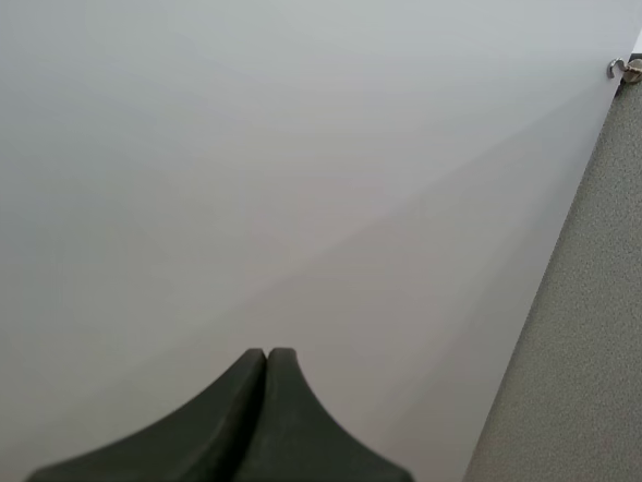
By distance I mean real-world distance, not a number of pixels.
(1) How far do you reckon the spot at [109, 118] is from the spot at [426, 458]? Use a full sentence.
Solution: The segment joining the spot at [109, 118] and the spot at [426, 458] has a length of 54.5 cm.
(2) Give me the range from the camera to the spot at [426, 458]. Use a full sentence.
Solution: The distance between the lens and the spot at [426, 458] is 55.9 cm.
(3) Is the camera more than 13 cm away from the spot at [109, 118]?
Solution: yes
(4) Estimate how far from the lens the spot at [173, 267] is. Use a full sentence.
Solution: The z-distance from the camera to the spot at [173, 267] is 35.3 cm.
